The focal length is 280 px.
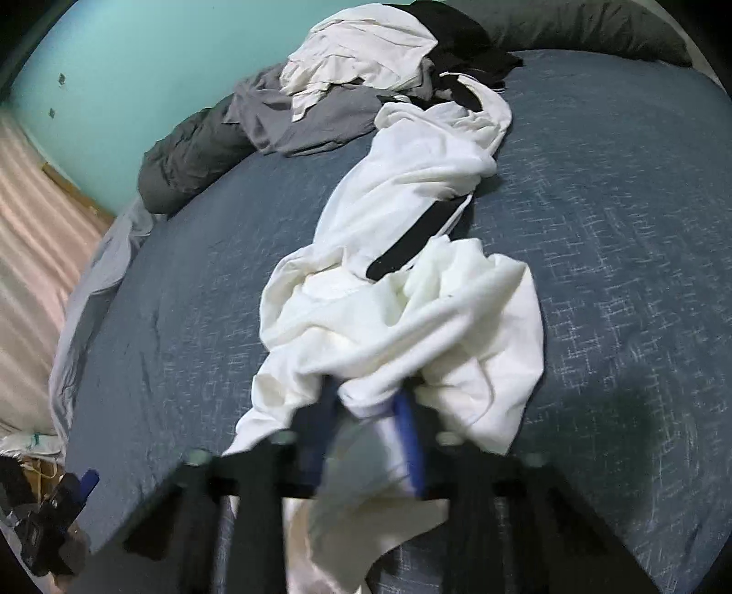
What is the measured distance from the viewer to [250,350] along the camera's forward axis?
0.227 m

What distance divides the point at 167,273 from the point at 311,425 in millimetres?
564

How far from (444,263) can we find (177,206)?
3.101ft

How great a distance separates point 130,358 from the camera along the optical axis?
14.99 inches

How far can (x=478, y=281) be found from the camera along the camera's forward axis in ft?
0.367

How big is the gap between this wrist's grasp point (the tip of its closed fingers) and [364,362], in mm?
25

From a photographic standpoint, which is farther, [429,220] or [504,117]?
[504,117]

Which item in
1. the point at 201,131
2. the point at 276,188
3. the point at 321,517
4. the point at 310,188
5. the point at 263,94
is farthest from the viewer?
the point at 201,131

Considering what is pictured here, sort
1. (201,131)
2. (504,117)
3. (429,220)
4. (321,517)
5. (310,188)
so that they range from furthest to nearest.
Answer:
1. (201,131)
2. (310,188)
3. (504,117)
4. (429,220)
5. (321,517)

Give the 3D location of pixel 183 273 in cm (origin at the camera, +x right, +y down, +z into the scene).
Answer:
(-31.9, -6.9, 41.7)

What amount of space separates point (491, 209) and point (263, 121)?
56.9cm

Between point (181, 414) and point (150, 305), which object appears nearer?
point (181, 414)

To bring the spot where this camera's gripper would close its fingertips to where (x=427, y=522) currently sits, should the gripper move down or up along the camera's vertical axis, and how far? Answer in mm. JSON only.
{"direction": "down", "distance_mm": 60}

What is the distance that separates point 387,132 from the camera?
225 millimetres

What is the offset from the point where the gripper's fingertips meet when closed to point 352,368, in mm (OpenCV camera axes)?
(-6, -14, -18)

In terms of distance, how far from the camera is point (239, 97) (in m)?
0.492

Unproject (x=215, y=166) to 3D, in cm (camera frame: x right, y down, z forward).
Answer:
(-41.9, -41.3, 63.0)

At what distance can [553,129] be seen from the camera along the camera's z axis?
20.3 centimetres

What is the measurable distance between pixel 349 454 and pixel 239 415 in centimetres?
13.4

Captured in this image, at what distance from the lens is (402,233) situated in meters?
0.168

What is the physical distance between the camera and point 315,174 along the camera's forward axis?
0.359m

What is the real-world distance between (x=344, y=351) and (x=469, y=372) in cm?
5.4

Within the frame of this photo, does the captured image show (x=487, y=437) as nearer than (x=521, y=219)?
Yes

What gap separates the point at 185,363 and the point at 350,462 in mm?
261

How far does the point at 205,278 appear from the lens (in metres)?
0.348

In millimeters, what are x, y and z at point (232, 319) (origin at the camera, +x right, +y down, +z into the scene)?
(-134, 6, 264)

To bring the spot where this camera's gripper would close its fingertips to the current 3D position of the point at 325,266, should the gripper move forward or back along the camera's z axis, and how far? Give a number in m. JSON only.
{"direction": "forward", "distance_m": 0.050}
